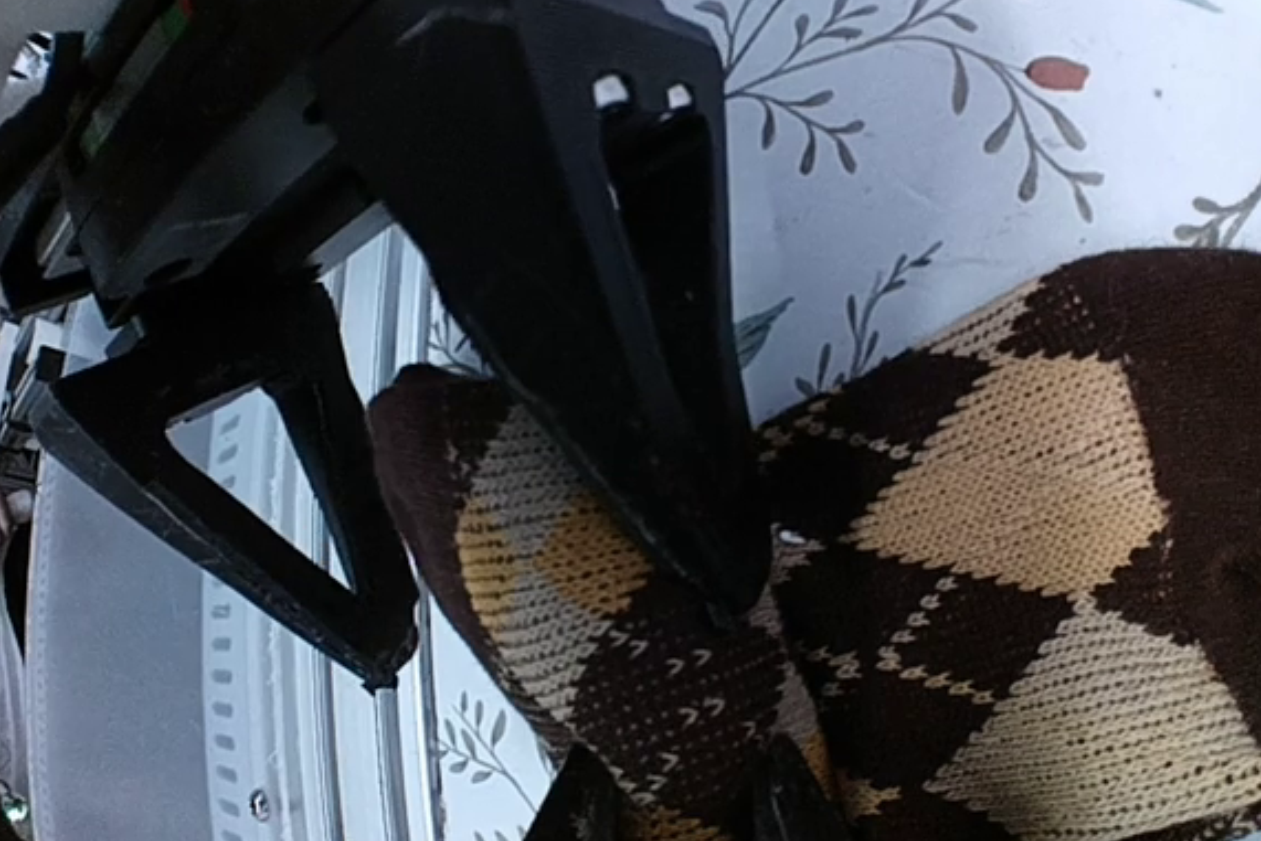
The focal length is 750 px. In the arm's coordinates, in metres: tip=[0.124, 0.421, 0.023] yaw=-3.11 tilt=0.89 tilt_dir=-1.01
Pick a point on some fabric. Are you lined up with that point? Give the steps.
Fabric: pixel (1074, 575)
Spot straight below the gripper: (687, 767)
Offset right in the picture ≈ 0.052 m
Offset up in the picture ≈ 0.023 m
Picture right, in the arm's axes = (cos(yaw), sin(yaw)) = (cos(-3.11), sin(-3.11)) = (-1.000, -0.032)
Picture up, in the arm's axes = (-sin(yaw), cos(yaw)) = (0.032, -1.000)
Move = offset right · picture right + offset up · picture up = 0.052 · (-1.000, -0.032) + 0.023 · (0.032, -1.000) = (-0.051, -0.025) m
New position = tip + move = (0.124, 0.421) + (-0.051, -0.025) = (0.073, 0.396) m
Distance to move = √((-0.051)² + (-0.025)²) = 0.057 m
Lined up (within 0.02 m)? 0.057 ≥ 0.02, so no
